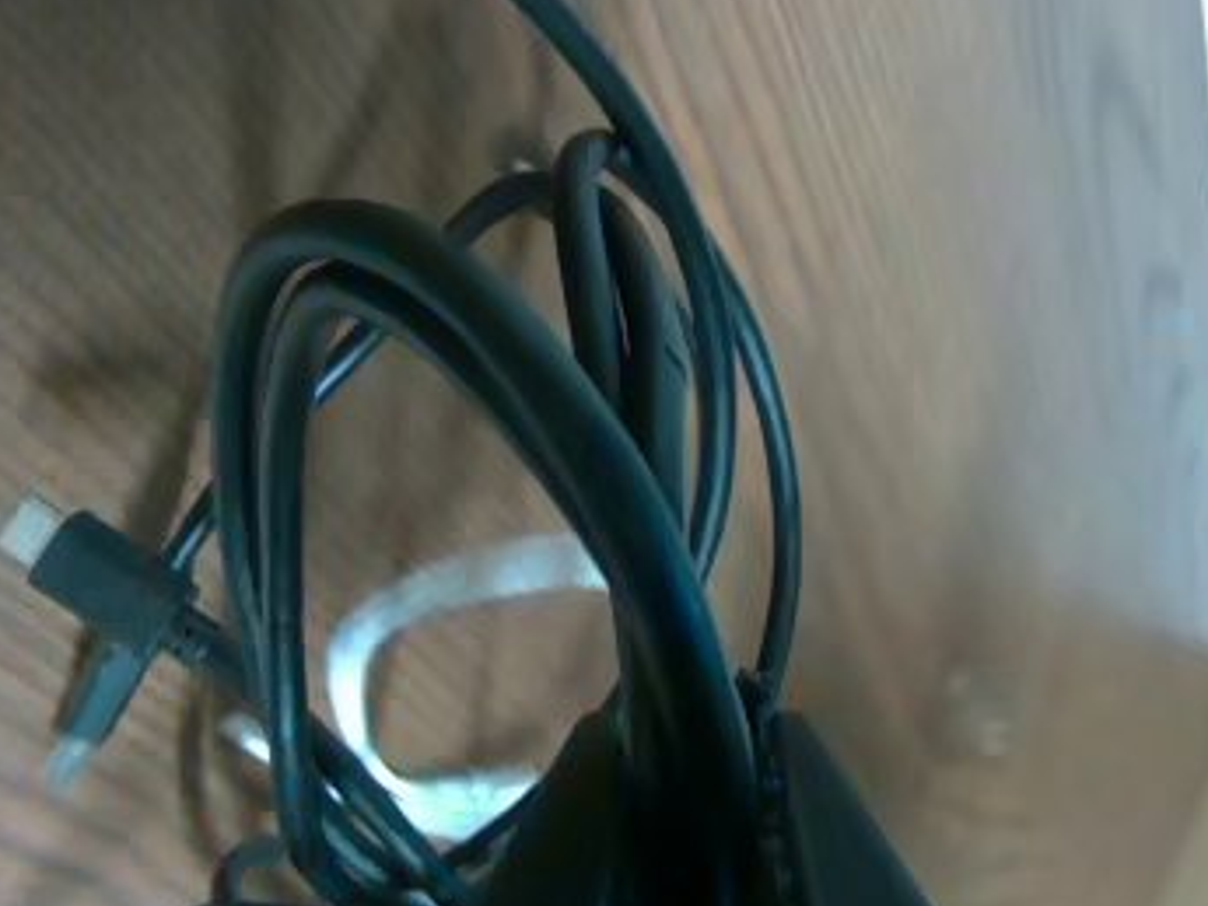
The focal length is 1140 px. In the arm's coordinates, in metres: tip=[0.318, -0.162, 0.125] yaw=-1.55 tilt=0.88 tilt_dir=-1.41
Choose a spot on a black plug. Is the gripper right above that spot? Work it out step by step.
Black plug: at (85, 564)
Where the gripper would land: (28, 400)
Error right in the picture ~ 0.002 m
Error up in the picture ~ -0.027 m
Picture right, in the arm's axes = (cos(yaw), sin(yaw)) = (cos(-1.55), sin(-1.55)) = (0.021, -1.000)
Picture up, in the arm's axes = (-sin(yaw), cos(yaw)) = (1.000, 0.021)
Move = error right * picture right + error up * picture up = 0.002 * (0.021, -1.000) + (-0.027) * (1.000, 0.021) = (-0.027, -0.003) m
Goal = tip + move = (0.318, -0.162) + (-0.027, -0.003) = (0.291, -0.165) m
Length of the move = sqrt((-0.027)**2 + (-0.003)**2) = 0.027 m
Lined up (within 0.02 m)? 0.027 >= 0.02, so no
